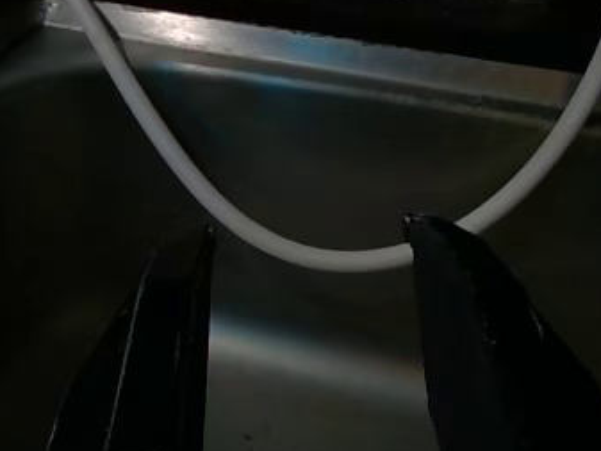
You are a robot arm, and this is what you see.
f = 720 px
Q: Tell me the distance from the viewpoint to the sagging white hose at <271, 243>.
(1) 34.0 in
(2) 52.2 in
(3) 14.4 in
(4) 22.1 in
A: (3) 14.4 in
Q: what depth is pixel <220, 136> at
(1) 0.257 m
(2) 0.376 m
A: (2) 0.376 m
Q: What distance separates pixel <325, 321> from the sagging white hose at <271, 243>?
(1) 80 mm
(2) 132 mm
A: (1) 80 mm
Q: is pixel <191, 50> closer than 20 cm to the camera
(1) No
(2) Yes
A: (1) No
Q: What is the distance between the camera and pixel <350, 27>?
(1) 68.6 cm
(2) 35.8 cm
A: (2) 35.8 cm
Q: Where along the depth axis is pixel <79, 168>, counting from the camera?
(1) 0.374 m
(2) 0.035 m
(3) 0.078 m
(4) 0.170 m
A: (1) 0.374 m
